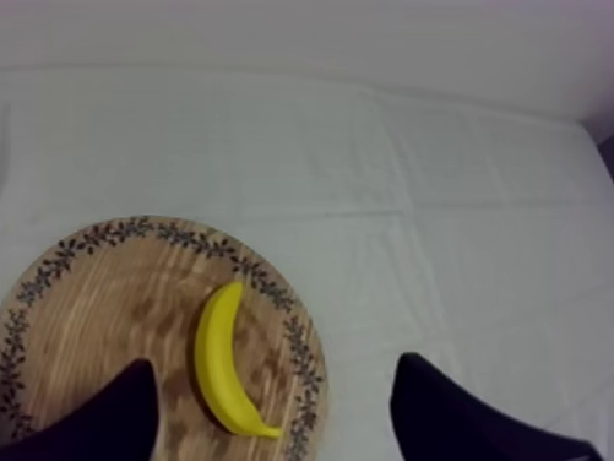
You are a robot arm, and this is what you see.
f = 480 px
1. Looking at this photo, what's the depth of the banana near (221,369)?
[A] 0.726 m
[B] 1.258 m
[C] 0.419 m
C
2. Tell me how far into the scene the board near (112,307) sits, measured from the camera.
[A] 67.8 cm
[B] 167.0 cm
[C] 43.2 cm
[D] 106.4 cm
C
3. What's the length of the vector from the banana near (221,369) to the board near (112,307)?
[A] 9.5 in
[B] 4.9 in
B
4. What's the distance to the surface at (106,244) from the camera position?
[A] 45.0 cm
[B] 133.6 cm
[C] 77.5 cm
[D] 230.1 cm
A
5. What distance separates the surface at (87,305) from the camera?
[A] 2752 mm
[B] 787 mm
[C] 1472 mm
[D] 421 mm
D
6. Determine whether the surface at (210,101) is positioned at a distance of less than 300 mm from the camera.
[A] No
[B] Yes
A
